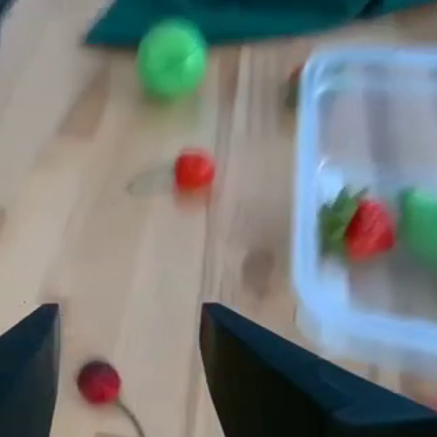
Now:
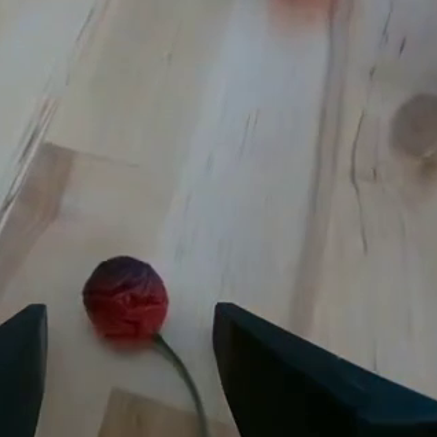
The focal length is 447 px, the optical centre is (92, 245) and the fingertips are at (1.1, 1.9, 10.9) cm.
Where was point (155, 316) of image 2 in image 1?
[115, 390]
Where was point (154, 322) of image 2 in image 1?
[115, 393]
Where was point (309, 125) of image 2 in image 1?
[195, 273]
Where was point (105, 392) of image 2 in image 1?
[91, 433]
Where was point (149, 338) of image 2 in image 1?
[113, 402]
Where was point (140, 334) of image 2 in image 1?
[108, 400]
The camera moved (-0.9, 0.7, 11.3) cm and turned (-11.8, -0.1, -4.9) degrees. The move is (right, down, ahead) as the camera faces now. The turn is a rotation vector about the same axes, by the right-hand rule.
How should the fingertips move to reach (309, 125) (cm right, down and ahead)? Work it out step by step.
Same point in image 1: (195, 273)
Lens distortion: small
Corrected for the turn = (195, 273) rotated by (11.8, 0.1, 4.9) degrees = (198, 189)
Shift in x = 198 − 309 = -111 px
Pixels from centre = 198 − 92 = 106 px
Depth = (focal length × move right − pixels from centre × move ahead) ÷ shift = (447 × (-0.9) − 106 × 11.3) ÷ (-111) = (-402.3 − 1197.8) ÷ (-111) = -1600.1 ÷ (-111) = 14.4 cm
Right of the camera = (x − centre x) × depth ÷ focal length = (309 − 92) × 14.4 ÷ 447 = 7.0 cm
Down from the camera = (y − centre y) × depth ÷ focal length = (125 − 245) × 14.4 ÷ 447 = -3.9 cm
From the fingertips = (right, down, depth) − fingertips = (7.0, -3.9, 14.4) − (1.1, 1.9, 10.9) = (5.9, -5.8, 3.5) cm
Is that point where the fingertips would close? no
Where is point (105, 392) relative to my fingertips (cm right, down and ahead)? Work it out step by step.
Same point in image 1: (91, 433)
Lens distortion: small
Corrected for the turn = (91, 433) rotated by (11.8, 0.1, 4.9) degrees = (81, 331)
Shift in y = 331 − 392 = -61 px
Pixels from centre = 331 − 245 = 86 px
Depth = (focal length × move down − pixels from centre × move ahead) ÷ shift = (447 × 0.7 − 86 × 11.3) ÷ (-61) = (312.9 − 971.8) ÷ (-61) = -658.9 ÷ (-61) = 10.8 cm
Right of the camera = (x − centre x) × depth ÷ focal length = (105 − 92) × 10.8 ÷ 447 = 0.3 cm
Down from the camera = (y − centre y) × depth ÷ focal length = (392 − 245) × 10.8 ÷ 447 = 3.6 cm
From the fingertips = (right, down, depth) − fingertips = (0.3, 3.6, 10.8) − (1.1, 1.9, 10.9) = (-0.8, 1.7, -0.1) cm
Is that point where the fingertips would close? maybe
